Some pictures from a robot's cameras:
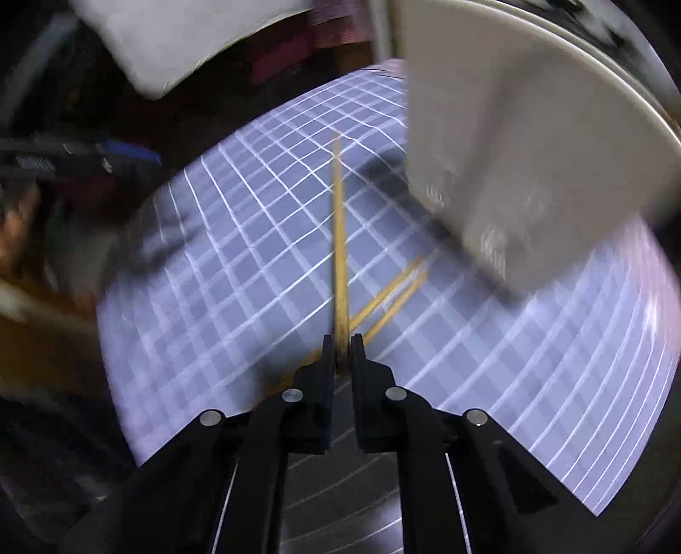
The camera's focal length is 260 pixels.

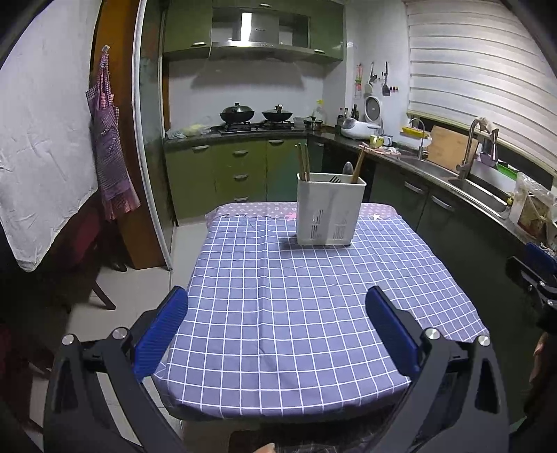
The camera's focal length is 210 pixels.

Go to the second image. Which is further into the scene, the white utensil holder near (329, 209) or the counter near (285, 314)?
the white utensil holder
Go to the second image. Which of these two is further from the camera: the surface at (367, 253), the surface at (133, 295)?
the surface at (133, 295)
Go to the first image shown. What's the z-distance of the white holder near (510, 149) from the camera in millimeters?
81 millimeters
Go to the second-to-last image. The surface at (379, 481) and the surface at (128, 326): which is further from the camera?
the surface at (128, 326)
